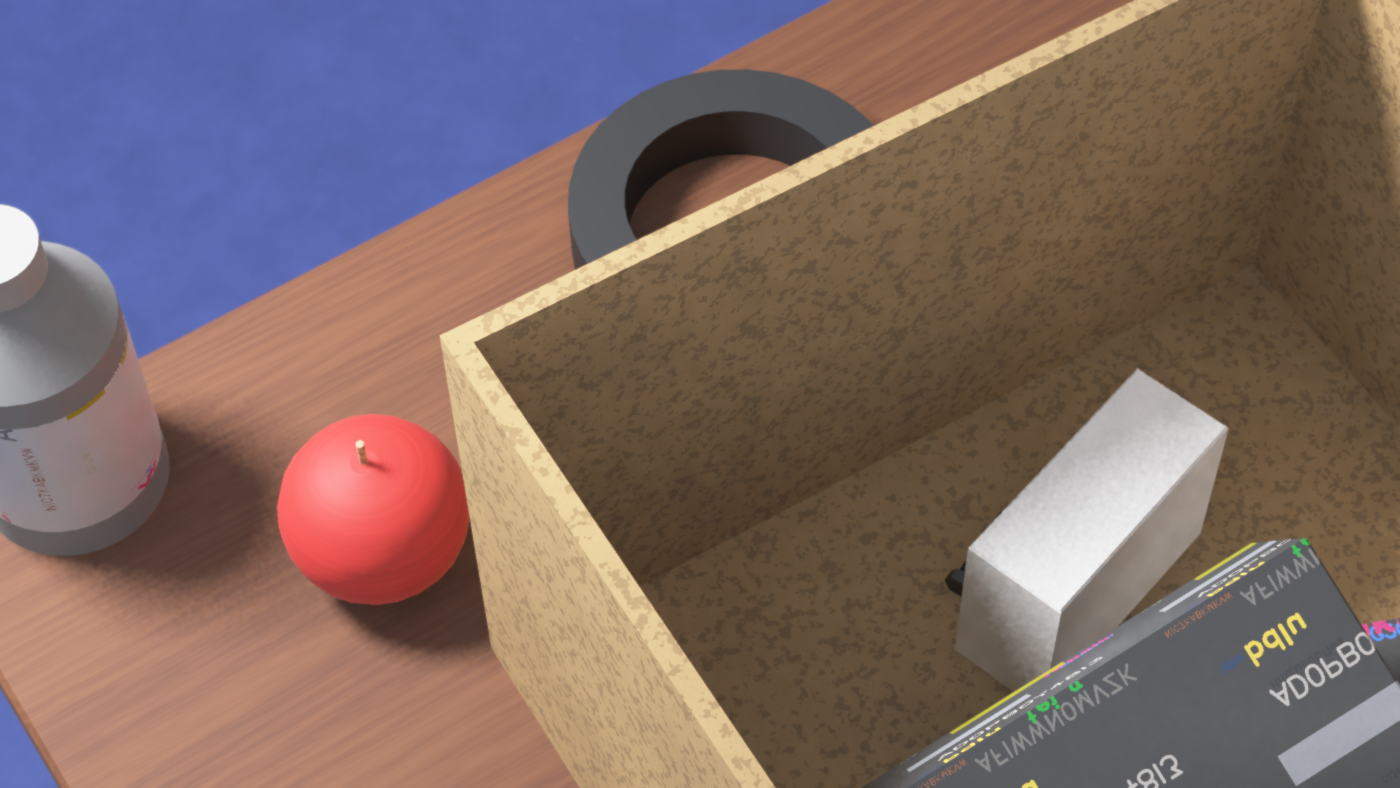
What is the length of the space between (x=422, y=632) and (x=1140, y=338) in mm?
260

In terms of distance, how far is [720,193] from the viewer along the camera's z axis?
0.944 m

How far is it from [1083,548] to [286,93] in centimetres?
147.5

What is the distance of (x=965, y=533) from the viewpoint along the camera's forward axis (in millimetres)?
861

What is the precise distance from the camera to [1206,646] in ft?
2.303

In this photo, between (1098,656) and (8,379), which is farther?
(8,379)

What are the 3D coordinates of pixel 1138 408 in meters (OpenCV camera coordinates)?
(0.133, 0.004, 0.811)

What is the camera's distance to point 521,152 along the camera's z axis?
6.961 feet

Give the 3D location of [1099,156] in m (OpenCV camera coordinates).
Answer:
(0.120, -0.071, 0.806)

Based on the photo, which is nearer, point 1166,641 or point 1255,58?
point 1166,641

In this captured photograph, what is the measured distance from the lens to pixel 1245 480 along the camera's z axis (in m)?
0.870

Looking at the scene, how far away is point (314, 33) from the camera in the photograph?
7.203 ft

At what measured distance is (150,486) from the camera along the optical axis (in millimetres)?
865

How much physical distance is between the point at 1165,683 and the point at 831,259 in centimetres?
15.6

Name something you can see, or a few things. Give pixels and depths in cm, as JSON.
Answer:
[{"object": "box", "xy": [1089, 533], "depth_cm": 78.7}]

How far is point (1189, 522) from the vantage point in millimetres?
837

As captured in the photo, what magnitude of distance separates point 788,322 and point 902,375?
7.4 cm
